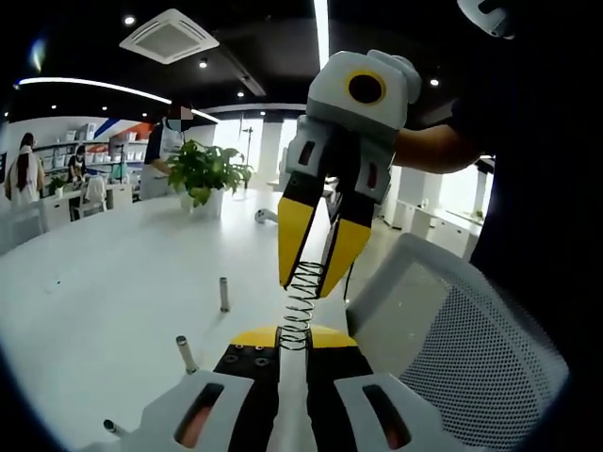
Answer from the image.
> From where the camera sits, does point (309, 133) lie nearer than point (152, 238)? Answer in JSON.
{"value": true}
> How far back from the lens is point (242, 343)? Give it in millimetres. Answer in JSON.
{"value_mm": 81}
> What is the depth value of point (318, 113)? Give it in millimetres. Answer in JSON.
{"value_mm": 134}
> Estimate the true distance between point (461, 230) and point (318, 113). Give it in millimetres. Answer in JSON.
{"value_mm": 3096}
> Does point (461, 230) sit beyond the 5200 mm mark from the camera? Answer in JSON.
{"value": false}
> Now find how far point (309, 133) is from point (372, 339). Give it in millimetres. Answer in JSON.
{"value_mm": 281}
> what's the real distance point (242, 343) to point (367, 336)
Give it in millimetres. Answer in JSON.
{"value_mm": 252}
